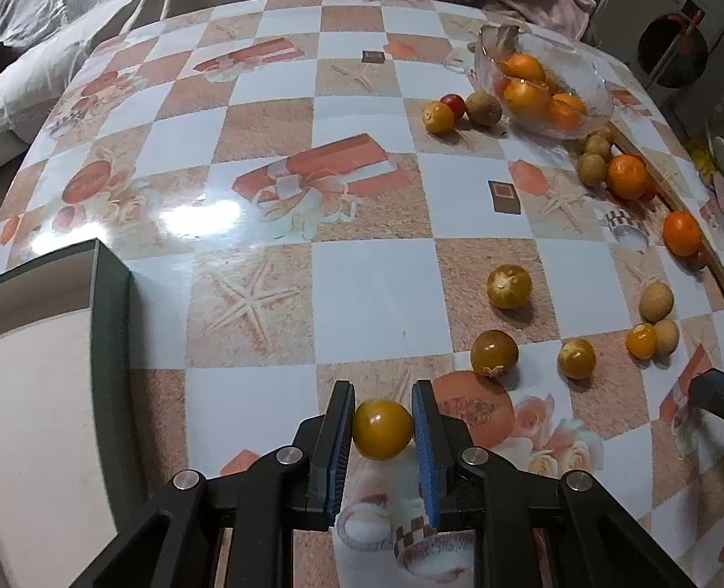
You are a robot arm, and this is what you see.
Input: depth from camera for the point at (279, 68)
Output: 23.8 centimeters
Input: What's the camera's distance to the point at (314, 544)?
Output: 12.4 centimeters
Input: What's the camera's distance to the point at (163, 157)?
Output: 19.7 centimeters
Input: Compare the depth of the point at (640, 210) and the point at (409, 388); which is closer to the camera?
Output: the point at (409, 388)
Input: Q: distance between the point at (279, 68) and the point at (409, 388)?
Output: 26.7 centimeters
